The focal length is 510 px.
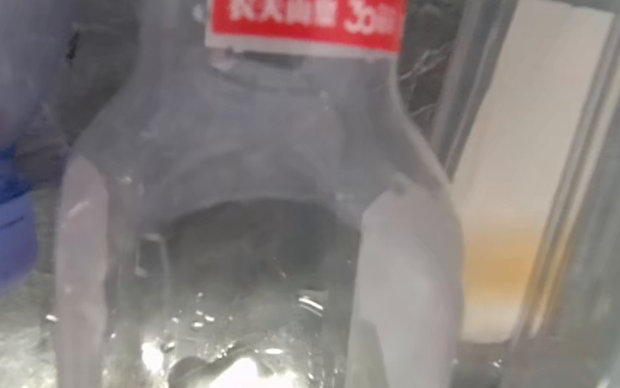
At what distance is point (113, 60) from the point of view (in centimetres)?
10.5

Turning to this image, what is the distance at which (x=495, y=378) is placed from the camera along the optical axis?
0.147 meters

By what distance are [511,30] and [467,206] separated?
0.038 metres

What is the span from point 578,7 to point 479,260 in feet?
0.189

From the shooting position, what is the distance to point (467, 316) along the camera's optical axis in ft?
0.454

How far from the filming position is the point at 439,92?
12.6 cm

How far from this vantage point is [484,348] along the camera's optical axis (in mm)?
143

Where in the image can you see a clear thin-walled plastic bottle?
(246,284)

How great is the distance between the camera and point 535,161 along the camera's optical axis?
134mm

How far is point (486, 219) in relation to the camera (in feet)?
0.440

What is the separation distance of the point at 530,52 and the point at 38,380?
0.453 feet

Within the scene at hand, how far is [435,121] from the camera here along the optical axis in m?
0.127

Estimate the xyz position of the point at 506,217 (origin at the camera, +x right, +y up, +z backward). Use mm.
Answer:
(46, -6, -135)

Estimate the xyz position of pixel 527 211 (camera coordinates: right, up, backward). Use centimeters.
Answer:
(5.2, -0.4, -13.6)
